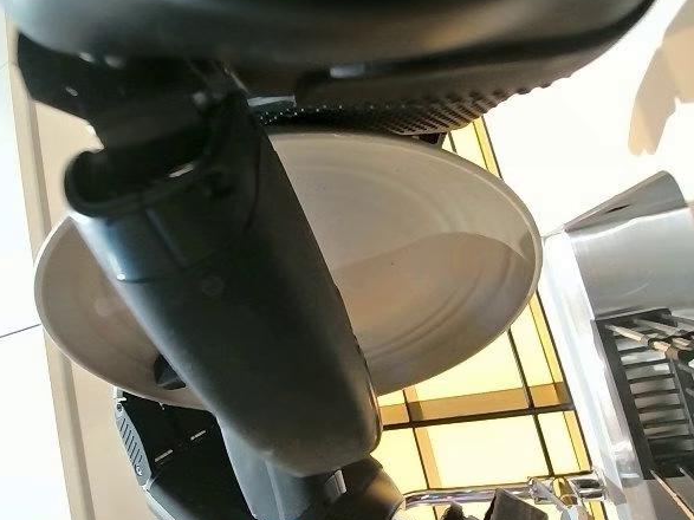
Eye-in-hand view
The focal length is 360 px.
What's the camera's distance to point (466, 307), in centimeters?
Estimated at 18.2 centimeters.
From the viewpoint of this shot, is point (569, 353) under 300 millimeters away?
no
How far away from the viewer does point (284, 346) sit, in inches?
Somewhere near 2.7 inches.
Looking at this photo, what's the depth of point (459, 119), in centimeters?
Around 7.2 centimeters.
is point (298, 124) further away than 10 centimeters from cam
no
